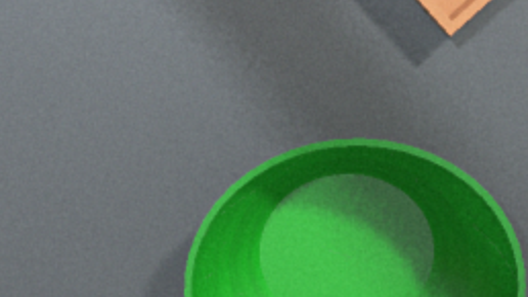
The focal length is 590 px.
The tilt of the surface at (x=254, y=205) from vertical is 39 degrees.
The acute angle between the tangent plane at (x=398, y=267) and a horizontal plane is 0 degrees.
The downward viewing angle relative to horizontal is 72 degrees.
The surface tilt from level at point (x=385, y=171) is 48 degrees.
